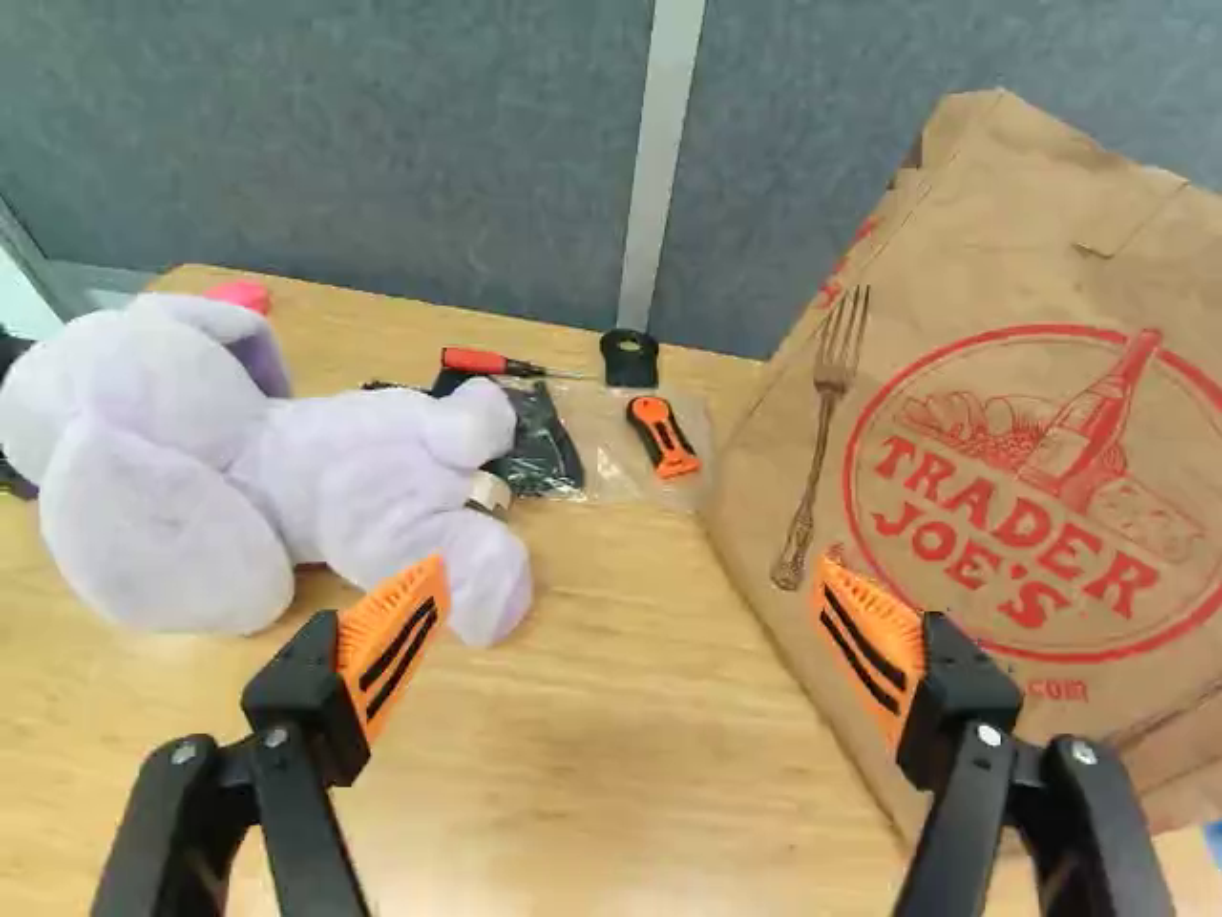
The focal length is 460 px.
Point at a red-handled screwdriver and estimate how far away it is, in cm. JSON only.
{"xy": [455, 358], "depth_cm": 49.0}
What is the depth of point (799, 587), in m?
0.339
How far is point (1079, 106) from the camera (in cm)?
38.9
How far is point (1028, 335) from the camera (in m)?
0.242
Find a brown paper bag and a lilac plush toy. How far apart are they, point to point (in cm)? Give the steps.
Brown paper bag: pixel (1020, 469), depth ≈ 25.0 cm
Lilac plush toy: pixel (193, 482), depth ≈ 22.8 cm
Gap in the image plane ≈ 43.8 cm
Depth gap = 25.0 − 22.8 = 2.2 cm
Distance = √(gap in the image plane² + depth gap²) = √(43.8² + 2.2²) = 43.9 cm
